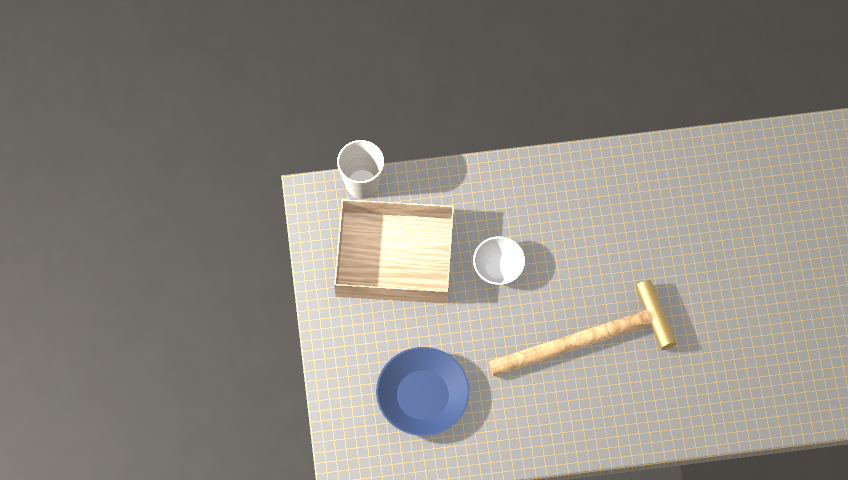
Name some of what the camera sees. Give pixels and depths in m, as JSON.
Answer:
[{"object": "bowl", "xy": [498, 260], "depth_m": 3.594}, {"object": "bin", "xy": [394, 251], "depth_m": 3.602}]

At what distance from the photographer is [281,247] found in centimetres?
426.9

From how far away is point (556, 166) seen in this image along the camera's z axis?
3.659 meters

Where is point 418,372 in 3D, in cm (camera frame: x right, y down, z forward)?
(-0.9, 20.6, 352.5)

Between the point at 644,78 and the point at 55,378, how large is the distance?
1.265 meters

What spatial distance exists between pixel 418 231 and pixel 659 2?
1.069m

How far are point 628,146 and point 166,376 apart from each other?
3.387ft

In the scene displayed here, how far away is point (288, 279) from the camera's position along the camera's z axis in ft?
13.926

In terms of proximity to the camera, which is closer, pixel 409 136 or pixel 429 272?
pixel 429 272

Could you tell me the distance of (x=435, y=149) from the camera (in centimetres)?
434.3

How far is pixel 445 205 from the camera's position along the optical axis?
357.8cm

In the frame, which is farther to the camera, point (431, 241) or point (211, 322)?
point (211, 322)

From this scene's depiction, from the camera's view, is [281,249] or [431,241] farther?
[281,249]

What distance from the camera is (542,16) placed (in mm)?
4449

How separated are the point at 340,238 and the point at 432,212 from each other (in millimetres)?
153

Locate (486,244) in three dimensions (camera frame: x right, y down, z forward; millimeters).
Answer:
(99, 7, 3585)

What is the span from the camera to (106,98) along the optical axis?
4387 millimetres

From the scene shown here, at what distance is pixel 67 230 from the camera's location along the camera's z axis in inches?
168.67
